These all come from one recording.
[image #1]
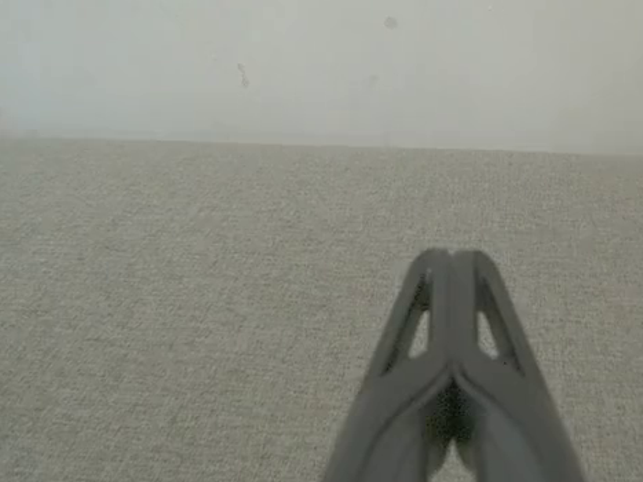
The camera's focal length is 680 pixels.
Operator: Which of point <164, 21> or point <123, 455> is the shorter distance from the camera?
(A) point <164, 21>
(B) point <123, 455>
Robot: B
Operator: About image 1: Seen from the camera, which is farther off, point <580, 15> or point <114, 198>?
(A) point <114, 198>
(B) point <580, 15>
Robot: B
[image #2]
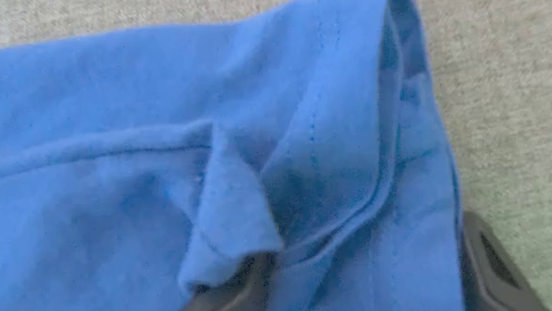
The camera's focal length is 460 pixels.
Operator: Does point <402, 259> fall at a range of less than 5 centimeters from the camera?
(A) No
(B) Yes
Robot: A
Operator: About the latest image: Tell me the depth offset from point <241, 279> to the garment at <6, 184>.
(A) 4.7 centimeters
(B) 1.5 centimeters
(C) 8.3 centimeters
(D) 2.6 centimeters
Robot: D
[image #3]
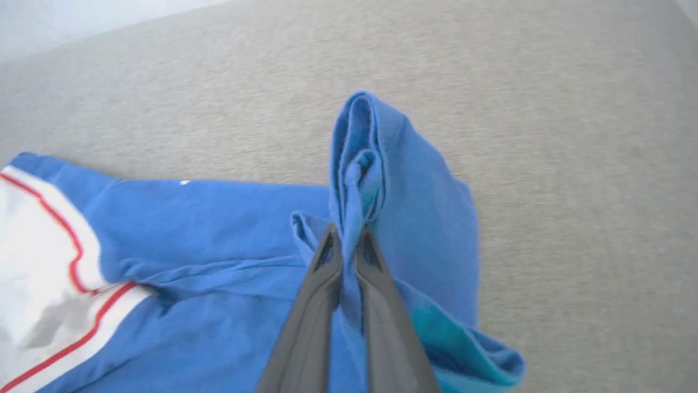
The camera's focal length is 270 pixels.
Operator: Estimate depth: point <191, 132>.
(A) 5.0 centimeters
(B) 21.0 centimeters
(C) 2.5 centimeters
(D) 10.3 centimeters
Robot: B
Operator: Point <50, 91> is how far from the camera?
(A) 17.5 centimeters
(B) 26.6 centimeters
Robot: B
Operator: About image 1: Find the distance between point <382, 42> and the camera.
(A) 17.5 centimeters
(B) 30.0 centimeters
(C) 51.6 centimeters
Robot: C
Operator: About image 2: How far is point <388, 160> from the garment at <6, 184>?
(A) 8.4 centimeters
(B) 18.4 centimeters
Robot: A
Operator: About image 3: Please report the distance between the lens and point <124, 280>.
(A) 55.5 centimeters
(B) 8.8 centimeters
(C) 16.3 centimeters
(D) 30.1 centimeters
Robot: C
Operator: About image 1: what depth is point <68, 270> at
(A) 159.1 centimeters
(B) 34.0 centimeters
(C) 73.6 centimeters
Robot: B
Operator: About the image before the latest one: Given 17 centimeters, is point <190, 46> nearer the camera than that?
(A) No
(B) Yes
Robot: B
